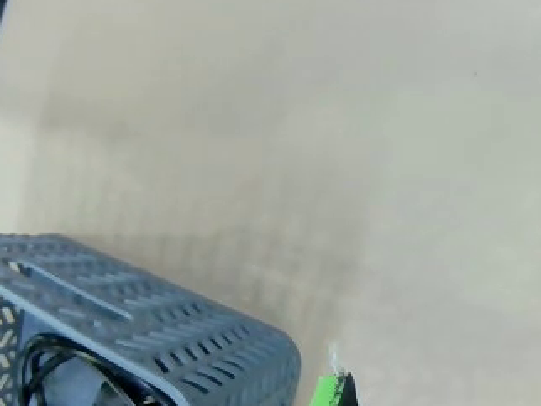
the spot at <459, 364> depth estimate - 29.1 cm.
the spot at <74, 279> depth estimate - 30.5 cm.
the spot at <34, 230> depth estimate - 40.7 cm.
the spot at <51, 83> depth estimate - 40.0 cm.
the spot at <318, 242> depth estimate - 32.1 cm.
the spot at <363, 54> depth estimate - 31.1 cm.
